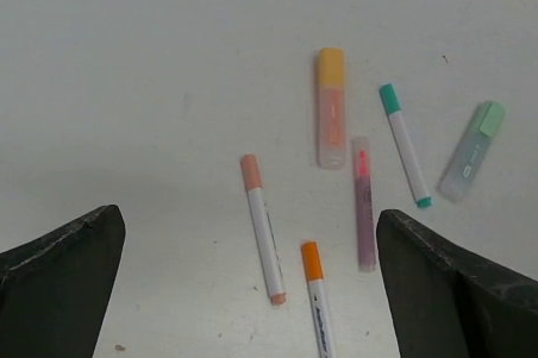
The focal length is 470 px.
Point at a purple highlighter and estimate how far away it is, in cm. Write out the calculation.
Position in the image: (364, 218)
Endpoints: (359, 137), (367, 270)
Size in pixels = √((367 − 359)² + (270 − 137)²) = 133 px
Physical size ≈ 11.9 cm
Distance = focal length × physical size ÷ size in pixels = 470 × 11.9 ÷ 133 = 42.1 cm
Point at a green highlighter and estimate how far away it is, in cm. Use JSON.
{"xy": [457, 180], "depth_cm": 41.9}
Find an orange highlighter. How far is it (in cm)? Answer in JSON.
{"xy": [330, 66], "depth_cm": 43.5}
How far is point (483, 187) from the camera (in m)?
0.435
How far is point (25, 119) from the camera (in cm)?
37.7
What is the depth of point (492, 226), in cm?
42.1
